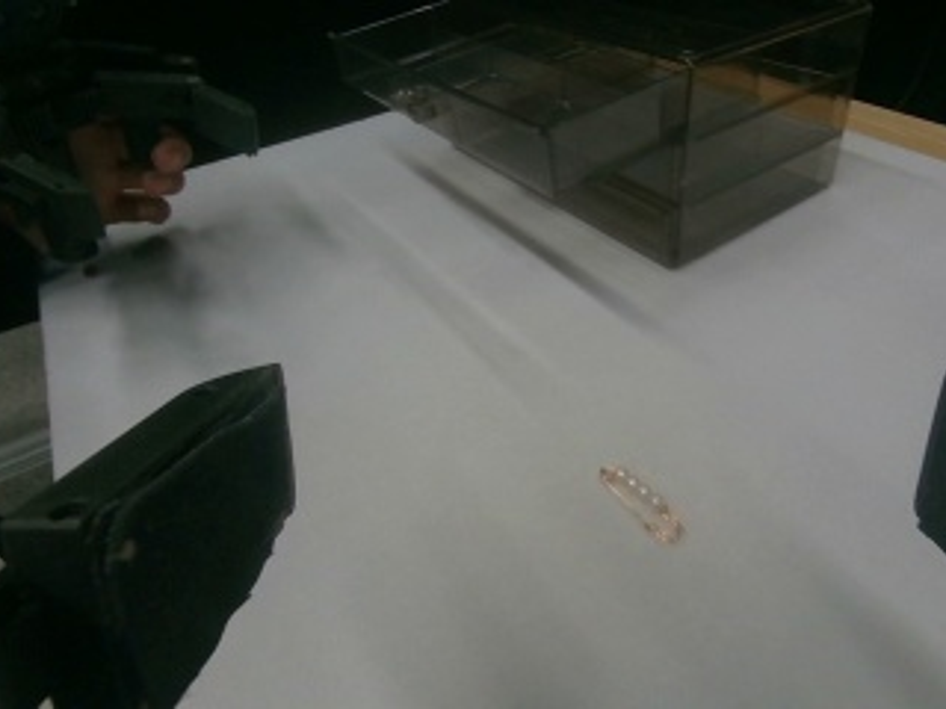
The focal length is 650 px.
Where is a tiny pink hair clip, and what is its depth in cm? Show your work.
Position in the image: (640, 503)
Edge pixels: (609, 468), (678, 537)
Apparent span = sqrt((678 - 609)**2 + (537 - 468)**2) = 98 px
Actual span ~ 3.6 cm
Distance = focal length * actual span / apparent span = 650 * 3.6 / 98 = 23.9 cm
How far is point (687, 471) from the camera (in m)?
0.241
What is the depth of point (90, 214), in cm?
25.5
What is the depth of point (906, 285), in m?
0.314
